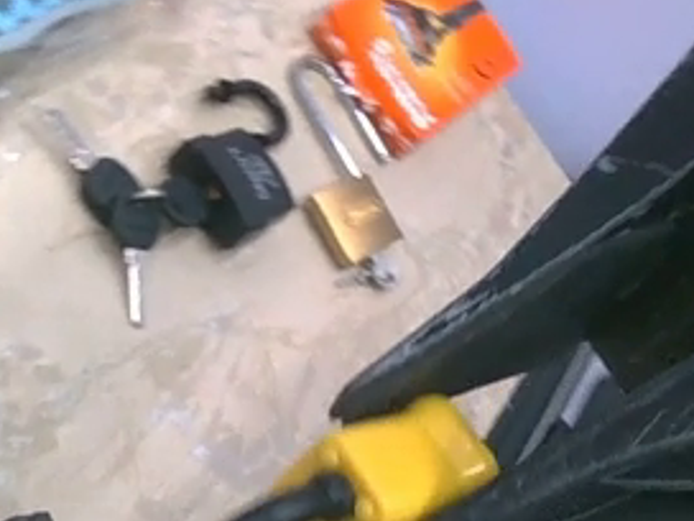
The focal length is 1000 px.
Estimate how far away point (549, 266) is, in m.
0.200
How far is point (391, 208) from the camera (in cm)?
61.9
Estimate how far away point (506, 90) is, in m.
0.772
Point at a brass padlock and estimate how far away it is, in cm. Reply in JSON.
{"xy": [348, 210], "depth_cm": 56.8}
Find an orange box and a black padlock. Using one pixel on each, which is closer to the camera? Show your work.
Orange box: pixel (417, 42), depth: about 66.6 cm
Black padlock: pixel (228, 164), depth: about 49.6 cm
Depths: 49.6 < 66.6
Closer to the camera: black padlock
